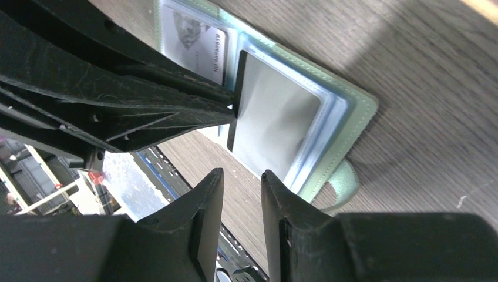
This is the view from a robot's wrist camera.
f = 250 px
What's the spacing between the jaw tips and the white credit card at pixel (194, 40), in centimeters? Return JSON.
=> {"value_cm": 9}
